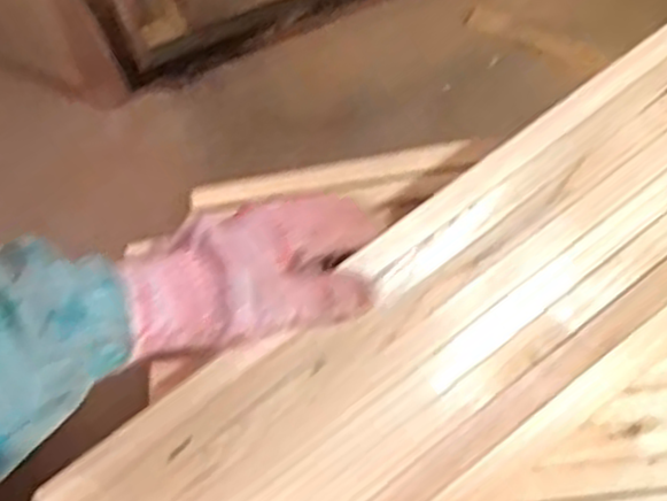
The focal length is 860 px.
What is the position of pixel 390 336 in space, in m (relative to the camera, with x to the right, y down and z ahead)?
(0.031, 0.047, 0.471)

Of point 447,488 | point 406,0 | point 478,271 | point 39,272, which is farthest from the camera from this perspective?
point 406,0

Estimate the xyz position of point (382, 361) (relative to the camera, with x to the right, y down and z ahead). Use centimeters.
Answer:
(2.7, 6.0, 46.5)

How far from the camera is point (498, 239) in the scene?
49.2cm

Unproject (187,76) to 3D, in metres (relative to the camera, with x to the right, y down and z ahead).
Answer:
(-0.260, -0.310, 1.528)

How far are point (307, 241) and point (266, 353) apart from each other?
0.214ft

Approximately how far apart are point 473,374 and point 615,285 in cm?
9.4

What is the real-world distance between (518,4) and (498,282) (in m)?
1.130

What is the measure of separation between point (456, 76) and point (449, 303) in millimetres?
1135

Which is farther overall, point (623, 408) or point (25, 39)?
point (25, 39)

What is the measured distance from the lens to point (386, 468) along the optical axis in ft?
1.450

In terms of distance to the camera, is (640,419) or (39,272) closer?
(39,272)

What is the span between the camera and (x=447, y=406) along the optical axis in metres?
0.454

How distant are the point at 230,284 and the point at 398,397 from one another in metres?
0.109

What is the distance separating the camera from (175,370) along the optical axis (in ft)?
1.666

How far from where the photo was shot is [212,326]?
1.444ft

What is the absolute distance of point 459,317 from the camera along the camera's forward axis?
0.474m

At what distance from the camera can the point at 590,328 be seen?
0.467 m

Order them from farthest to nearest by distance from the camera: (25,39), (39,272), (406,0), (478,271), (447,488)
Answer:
1. (25,39)
2. (406,0)
3. (478,271)
4. (447,488)
5. (39,272)

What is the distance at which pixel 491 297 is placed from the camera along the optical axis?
477 mm

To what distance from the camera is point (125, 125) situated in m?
1.576

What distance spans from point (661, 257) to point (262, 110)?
1161 millimetres

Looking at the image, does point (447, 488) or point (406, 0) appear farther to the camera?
point (406, 0)
